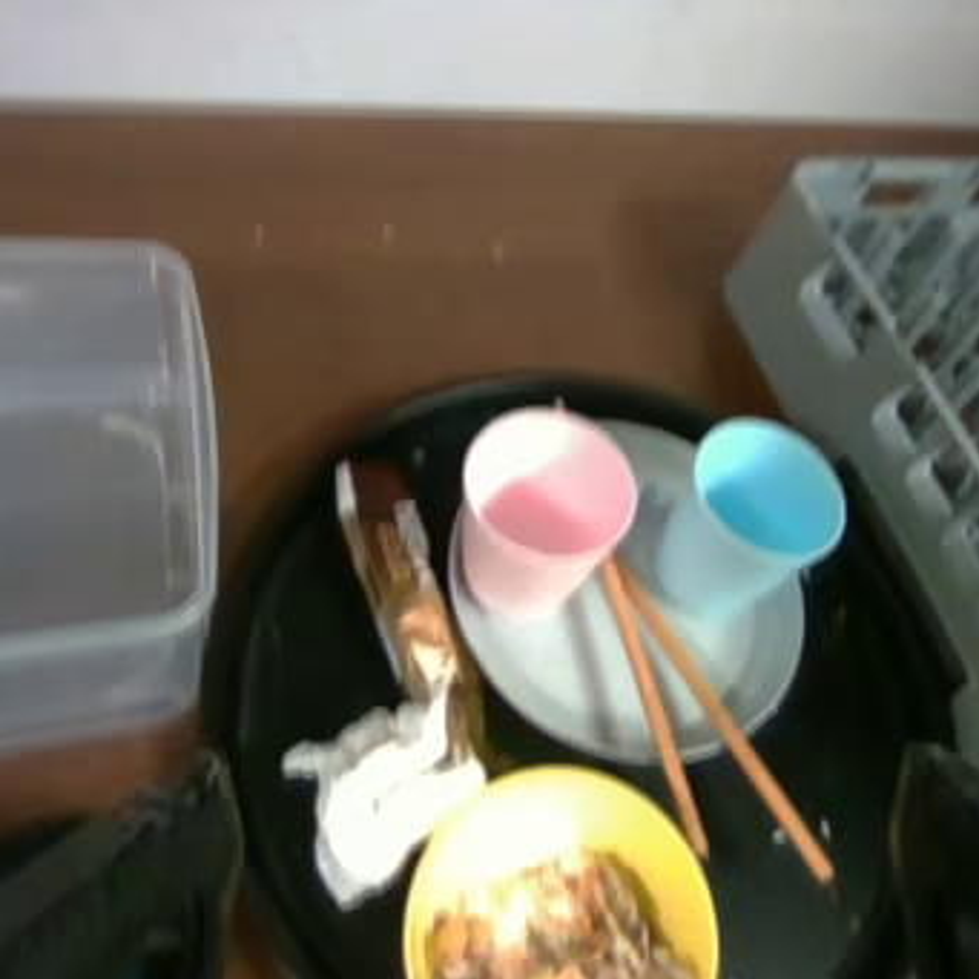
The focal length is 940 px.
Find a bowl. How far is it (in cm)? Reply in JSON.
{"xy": [555, 811], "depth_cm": 39.4}
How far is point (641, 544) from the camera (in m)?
0.505
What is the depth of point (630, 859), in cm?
38.9
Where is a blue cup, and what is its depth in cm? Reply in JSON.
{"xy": [759, 509], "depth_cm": 47.5}
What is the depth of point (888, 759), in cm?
47.5
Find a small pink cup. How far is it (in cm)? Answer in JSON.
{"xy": [549, 478], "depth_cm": 44.2}
